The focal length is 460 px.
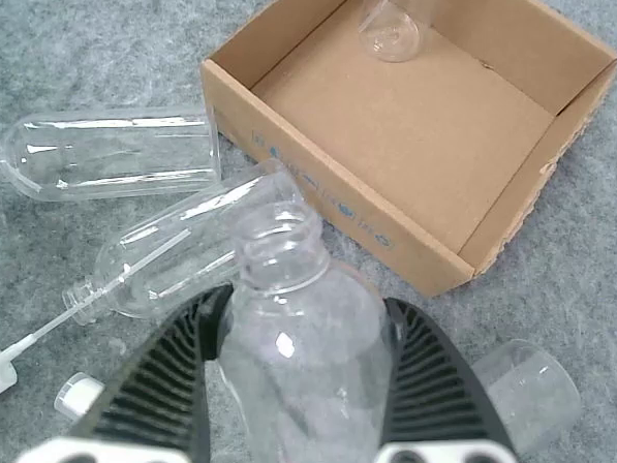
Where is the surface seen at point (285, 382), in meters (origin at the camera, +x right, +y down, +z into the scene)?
(-0.006, 0.038, 0.116)

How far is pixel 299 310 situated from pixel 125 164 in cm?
17.4

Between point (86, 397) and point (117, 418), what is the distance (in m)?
0.134

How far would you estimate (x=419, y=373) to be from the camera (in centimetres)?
9.7

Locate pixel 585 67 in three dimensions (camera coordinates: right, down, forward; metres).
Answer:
(0.158, -0.093, 0.262)

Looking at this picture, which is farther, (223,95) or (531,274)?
(531,274)

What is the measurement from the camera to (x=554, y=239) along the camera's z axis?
26.2cm

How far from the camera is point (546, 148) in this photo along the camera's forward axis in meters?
0.252

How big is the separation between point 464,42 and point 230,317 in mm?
270

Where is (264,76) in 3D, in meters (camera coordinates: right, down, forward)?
(-0.027, -0.094, 0.283)

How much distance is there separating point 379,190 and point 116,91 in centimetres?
16.1

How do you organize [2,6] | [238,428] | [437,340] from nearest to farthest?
[437,340]
[238,428]
[2,6]

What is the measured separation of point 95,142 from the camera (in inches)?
10.11

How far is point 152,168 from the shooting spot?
25.3cm

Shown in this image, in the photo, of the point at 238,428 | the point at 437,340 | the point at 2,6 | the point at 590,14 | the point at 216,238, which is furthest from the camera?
the point at 590,14

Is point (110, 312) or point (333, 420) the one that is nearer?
point (333, 420)

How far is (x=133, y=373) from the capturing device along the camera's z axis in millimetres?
92

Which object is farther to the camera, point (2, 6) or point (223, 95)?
point (2, 6)

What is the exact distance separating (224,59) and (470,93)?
0.518 ft

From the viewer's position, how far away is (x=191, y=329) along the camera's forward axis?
11.0 centimetres

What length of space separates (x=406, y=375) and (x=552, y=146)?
0.193 meters

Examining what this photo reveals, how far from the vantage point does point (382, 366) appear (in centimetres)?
11.6

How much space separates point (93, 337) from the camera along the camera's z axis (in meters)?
0.220
